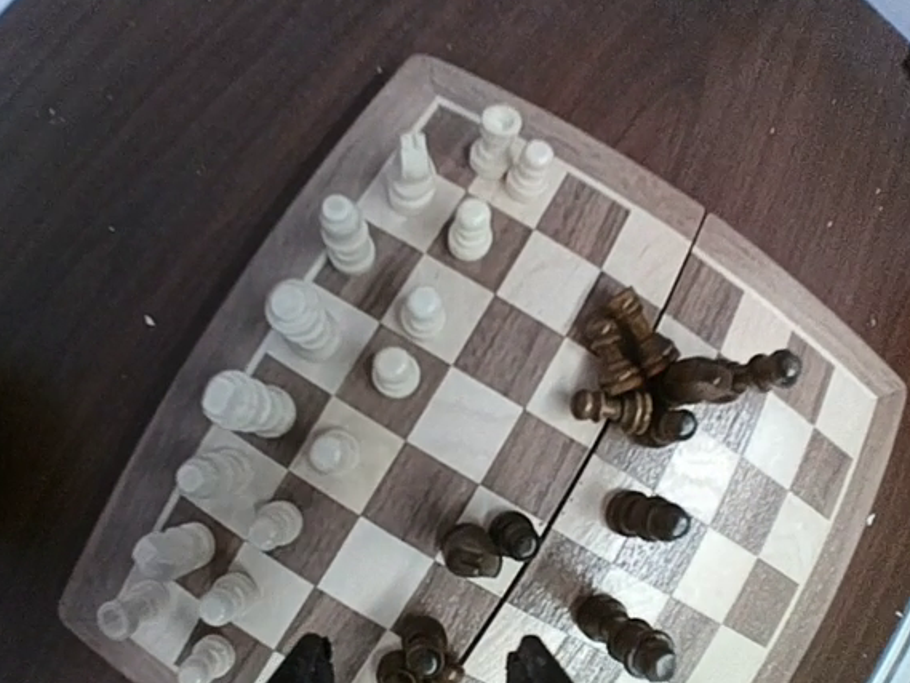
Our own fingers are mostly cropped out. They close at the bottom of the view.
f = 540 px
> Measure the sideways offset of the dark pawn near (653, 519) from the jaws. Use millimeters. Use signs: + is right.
70
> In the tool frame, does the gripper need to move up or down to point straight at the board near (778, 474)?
down
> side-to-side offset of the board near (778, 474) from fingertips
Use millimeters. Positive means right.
146
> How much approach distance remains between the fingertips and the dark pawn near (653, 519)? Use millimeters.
56
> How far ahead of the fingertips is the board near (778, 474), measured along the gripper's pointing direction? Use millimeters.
90
